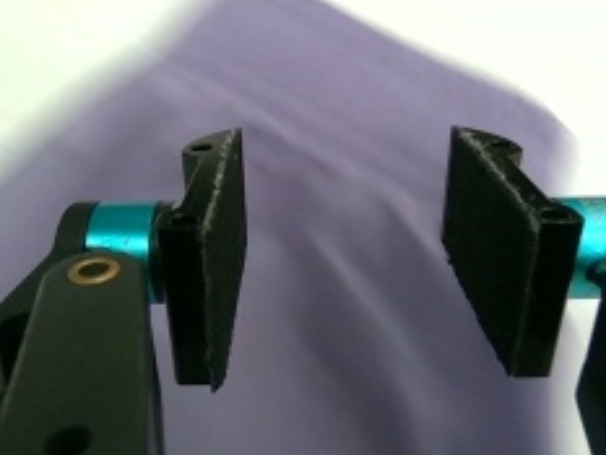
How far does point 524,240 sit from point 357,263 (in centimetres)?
8.5

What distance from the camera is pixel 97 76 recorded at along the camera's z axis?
0.682 feet

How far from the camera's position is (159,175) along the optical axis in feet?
0.60

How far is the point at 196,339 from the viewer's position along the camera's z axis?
0.285 feet

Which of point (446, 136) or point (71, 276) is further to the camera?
point (446, 136)

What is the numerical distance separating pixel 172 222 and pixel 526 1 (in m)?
0.20

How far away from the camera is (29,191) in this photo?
0.18 metres

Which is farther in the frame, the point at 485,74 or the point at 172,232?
the point at 485,74

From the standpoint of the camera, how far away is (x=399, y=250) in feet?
0.54

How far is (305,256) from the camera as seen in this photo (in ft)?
0.54

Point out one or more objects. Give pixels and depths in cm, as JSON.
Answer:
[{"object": "purple cloth", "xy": [336, 326], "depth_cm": 15.4}]

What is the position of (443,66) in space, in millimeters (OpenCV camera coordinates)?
(51, -59, 204)

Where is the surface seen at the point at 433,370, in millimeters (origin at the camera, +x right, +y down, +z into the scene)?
(34, 37, 148)

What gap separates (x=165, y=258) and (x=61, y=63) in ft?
0.54

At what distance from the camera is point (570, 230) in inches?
3.02

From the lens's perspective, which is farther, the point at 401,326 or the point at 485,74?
the point at 485,74

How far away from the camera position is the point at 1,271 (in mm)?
167

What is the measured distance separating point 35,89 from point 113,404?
184 mm
